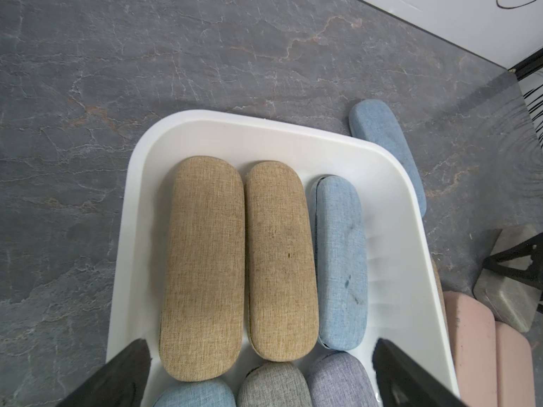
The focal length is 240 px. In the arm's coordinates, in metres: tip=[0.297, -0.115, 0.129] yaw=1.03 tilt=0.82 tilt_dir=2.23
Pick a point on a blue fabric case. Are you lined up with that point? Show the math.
Blue fabric case: pixel (336, 222)
Where the gripper would land, going straight down: (221, 321)
Gap right in the picture ≈ 0.109 m
Gap up in the picture ≈ 0.077 m
Picture right, in the arm's axes = (cos(yaw), sin(yaw)) = (cos(1.03), sin(1.03)) = (0.515, 0.857)
Picture up, in the arm's axes = (-sin(yaw), cos(yaw)) = (-0.857, 0.515)
Move = gap right · picture right + gap up · picture up = 0.109 · (0.515, 0.857) + 0.077 · (-0.857, 0.515) = (-0.010, 0.133) m
Target = tip + move = (0.297, -0.115) + (-0.010, 0.133) = (0.287, 0.018) m
Length of the move = √((-0.010)² + 0.133²) = 0.133 m
Lined up (within 0.02 m)? 0.133 ≥ 0.02, so no
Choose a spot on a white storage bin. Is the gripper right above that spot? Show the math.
White storage bin: pixel (245, 140)
Where the gripper would land, going straight down: (221, 321)
Gap right in the picture ≈ 0.011 m
Gap up in the picture ≈ 0.131 m
Picture right, in the arm's axes = (cos(yaw), sin(yaw)) = (cos(1.03), sin(1.03)) = (0.515, 0.857)
Picture up, in the arm's axes = (-sin(yaw), cos(yaw)) = (-0.857, 0.515)
Move = gap right · picture right + gap up · picture up = 0.011 · (0.515, 0.857) + 0.131 · (-0.857, 0.515) = (-0.107, 0.077) m
Target = tip + move = (0.297, -0.115) + (-0.107, 0.077) = (0.190, -0.038) m
Length of the move = √((-0.107)² + 0.077²) = 0.132 m
Lined up (within 0.02 m)? 0.132 ≥ 0.02, so no
